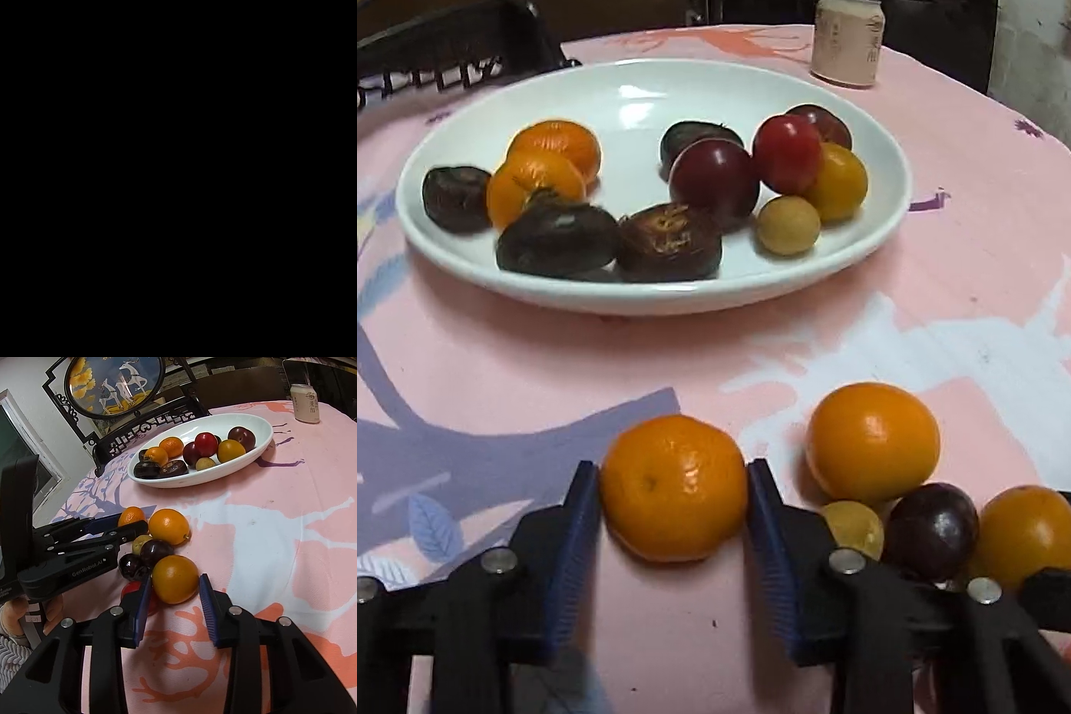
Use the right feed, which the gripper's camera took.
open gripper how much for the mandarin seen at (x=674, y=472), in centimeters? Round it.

roughly 4 cm

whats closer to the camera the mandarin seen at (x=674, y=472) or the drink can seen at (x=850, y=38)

the mandarin

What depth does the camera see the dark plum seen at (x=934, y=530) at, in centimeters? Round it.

roughly 10 cm

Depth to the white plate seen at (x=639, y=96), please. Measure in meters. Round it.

roughly 0.29 m

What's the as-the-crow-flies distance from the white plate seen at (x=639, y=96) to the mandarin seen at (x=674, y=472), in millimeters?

roughly 275 mm

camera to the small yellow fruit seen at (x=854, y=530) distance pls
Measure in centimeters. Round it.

roughly 10 cm

